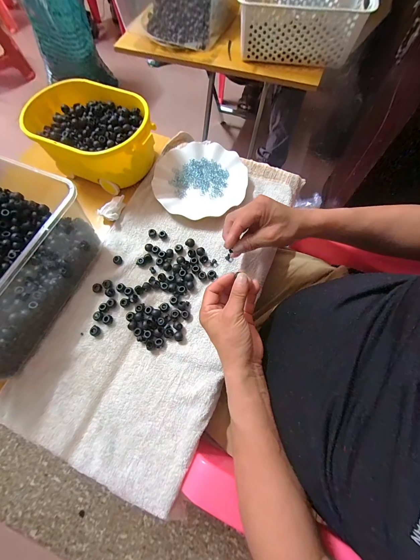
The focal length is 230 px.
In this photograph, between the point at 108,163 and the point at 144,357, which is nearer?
the point at 144,357

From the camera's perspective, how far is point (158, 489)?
0.30 metres

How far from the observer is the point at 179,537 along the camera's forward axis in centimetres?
66.4

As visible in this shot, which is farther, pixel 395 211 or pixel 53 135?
pixel 53 135

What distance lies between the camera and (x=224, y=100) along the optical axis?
1307 millimetres

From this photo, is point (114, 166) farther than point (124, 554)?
No

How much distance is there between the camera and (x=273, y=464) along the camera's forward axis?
259mm

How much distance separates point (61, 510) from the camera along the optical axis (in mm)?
706

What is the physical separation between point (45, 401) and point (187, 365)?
0.702ft

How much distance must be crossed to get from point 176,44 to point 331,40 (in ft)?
1.28

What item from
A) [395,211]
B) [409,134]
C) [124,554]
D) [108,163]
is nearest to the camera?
[395,211]

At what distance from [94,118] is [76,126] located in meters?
0.04

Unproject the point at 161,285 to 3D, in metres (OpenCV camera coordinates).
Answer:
(-0.081, 0.009, 0.389)

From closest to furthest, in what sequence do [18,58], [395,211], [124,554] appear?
[395,211], [124,554], [18,58]

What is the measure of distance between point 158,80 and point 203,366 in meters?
1.83

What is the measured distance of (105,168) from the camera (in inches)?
16.13

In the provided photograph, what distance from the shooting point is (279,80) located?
63.0cm

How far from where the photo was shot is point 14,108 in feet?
4.83

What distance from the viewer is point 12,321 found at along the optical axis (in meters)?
0.31

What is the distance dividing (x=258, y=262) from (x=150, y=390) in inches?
10.61

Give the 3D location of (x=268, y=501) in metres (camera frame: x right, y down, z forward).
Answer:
(0.061, 0.233, 0.242)

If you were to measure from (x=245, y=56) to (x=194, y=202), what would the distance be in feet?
1.57

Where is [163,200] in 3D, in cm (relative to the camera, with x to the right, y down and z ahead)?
(-8.9, -15.1, 43.8)
